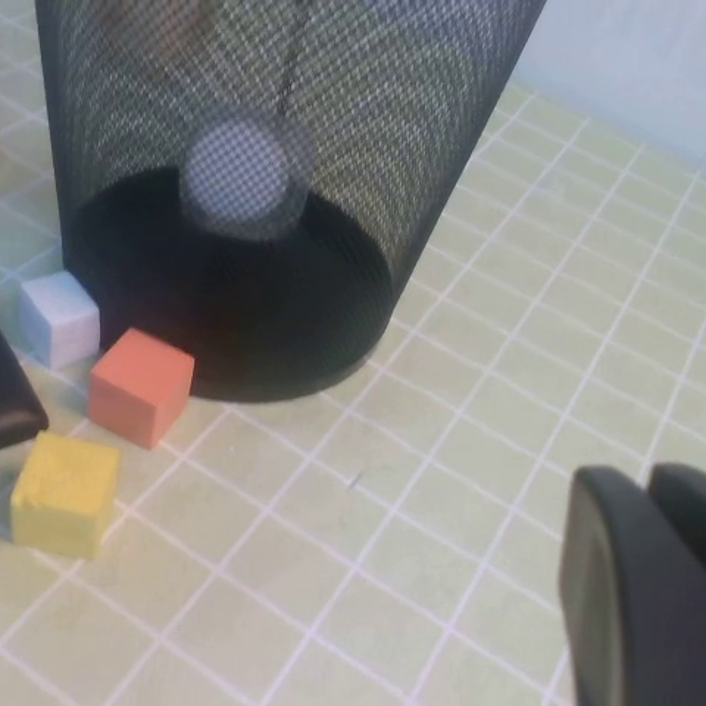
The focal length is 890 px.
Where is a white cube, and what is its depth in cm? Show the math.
Location: (59, 316)
Edges: (44, 277), (75, 361)
Apparent size = √((75 - 44)² + (361 - 277)²) = 90 px
Physical size ≈ 4.5 cm
Depth = focal length · physical size / apparent size = 890 · 4.5 / 90 = 44.5 cm
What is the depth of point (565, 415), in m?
0.509
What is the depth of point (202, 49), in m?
0.337
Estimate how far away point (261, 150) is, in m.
0.368
